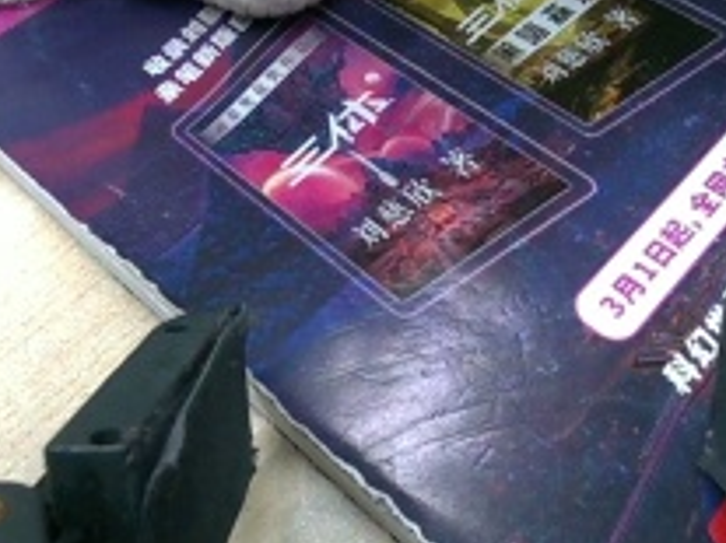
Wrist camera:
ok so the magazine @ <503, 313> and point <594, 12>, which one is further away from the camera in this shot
Point <594, 12>

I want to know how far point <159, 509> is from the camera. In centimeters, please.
6.7 centimeters

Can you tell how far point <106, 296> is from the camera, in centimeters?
12.4 centimeters

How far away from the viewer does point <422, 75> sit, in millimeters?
142 millimeters

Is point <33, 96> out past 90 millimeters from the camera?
Yes

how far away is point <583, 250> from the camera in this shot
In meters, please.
0.109 meters

